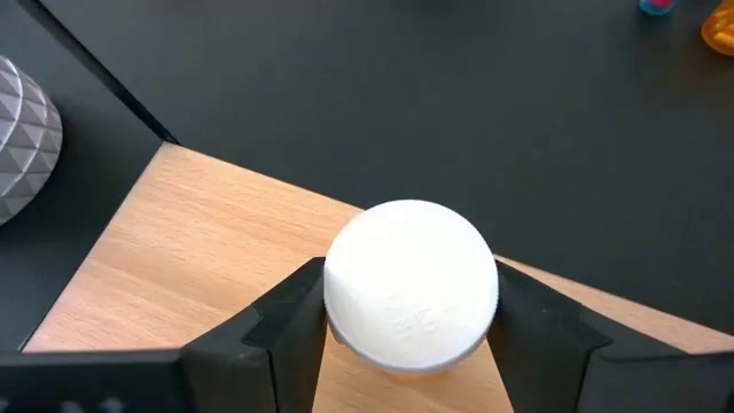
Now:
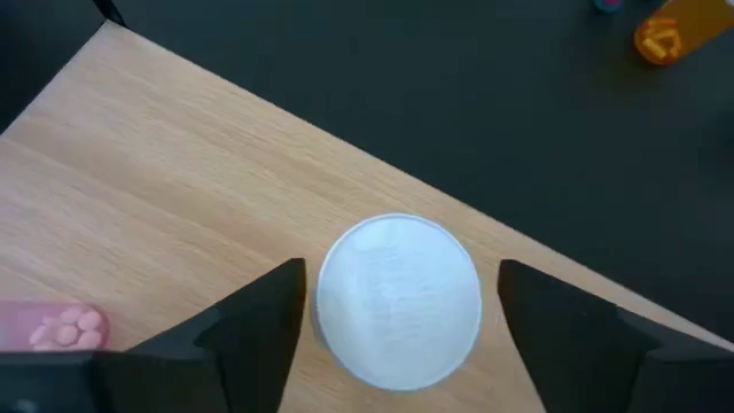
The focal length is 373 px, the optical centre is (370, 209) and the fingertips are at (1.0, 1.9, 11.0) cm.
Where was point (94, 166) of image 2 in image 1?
[157, 274]
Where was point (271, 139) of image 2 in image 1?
[305, 224]
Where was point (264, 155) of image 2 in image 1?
[301, 241]
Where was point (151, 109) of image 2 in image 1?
[201, 214]
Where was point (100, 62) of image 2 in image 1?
[159, 179]
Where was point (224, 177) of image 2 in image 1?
[266, 268]
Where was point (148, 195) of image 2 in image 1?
[202, 295]
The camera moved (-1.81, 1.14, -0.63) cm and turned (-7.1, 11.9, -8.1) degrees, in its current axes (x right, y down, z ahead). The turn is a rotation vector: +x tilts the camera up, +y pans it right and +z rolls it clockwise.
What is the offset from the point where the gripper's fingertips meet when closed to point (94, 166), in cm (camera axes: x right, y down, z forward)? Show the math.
In image 1: (157, 274)
Lens distortion: small
Corrected for the turn = (157, 274) rotated by (7.1, -11.9, 8.1) degrees = (36, 193)
Disparity in x = 36 - 94 = -58 px
Pixels from centre = 36 - 370 = -334 px
Depth = (focal length * move right - pixels from centre * move ahead) / disparity = (373 * (-1.81) - (-334) * (-0.63)) / (-58) = (-675.13 - 210.42) / (-58) = -885.55 / (-58) = 15.3 cm
Right of the camera: about -11.5 cm
Down from the camera: about -1.8 cm
Offset = (right, down, depth) - fingertips = (-11.5, -1.8, 15.3) - (1.0, 1.9, 11.0) = (-12.5, -3.7, 4.3) cm
Between the fingers? no
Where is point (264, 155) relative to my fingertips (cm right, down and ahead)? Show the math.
In image 1: (301, 241)
Lens distortion: small
Corrected for the turn = (301, 241) rotated by (7.1, -11.9, 8.1) degrees = (216, 179)
Disparity in x = 216 - 264 = -48 px
Pixels from centre = 216 - 370 = -154 px
Depth = (focal length * move right - pixels from centre * move ahead) / disparity = (373 * (-1.81) - (-154) * (-0.63)) / (-48) = (-675.13 - 97.02) / (-48) = -772.15 / (-48) = 16.1 cm
Right of the camera = (x - centre x) * depth / focal length = (264 - 370) * 16.1 / 373 = -4.6 cm
Down from the camera = (y - centre y) * depth / focal length = (155 - 209) * 16.1 / 373 = -2.3 cm
Offset = (right, down, depth) - fingertips = (-4.6, -2.3, 16.1) - (1.0, 1.9, 11.0) = (-5.6, -4.2, 5.1) cm
Between the fingers? no
